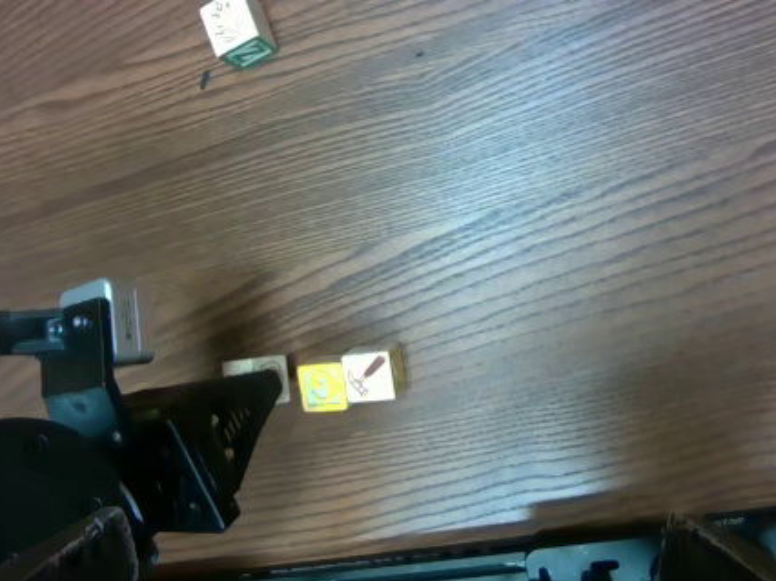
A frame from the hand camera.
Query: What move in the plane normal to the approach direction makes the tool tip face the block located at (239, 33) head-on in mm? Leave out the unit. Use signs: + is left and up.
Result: (93, 84)
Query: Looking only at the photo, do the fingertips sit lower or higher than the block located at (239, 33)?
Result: lower
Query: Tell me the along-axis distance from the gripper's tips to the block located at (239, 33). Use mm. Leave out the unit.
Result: 314
